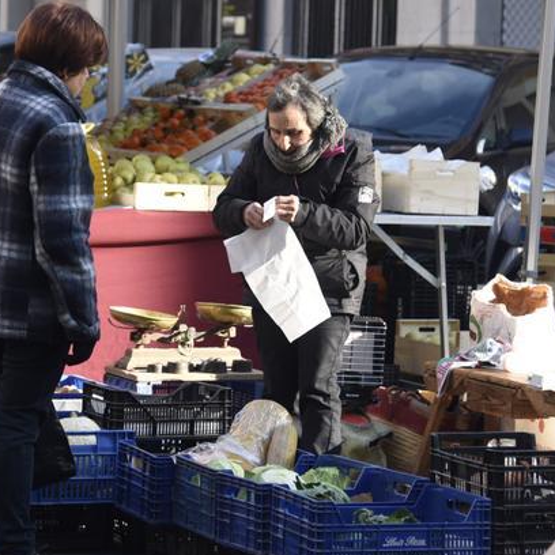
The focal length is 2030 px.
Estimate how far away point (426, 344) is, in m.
10.109
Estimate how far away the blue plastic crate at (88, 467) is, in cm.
703.9
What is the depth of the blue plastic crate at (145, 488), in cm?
683.2
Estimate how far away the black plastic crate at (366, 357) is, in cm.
921.1
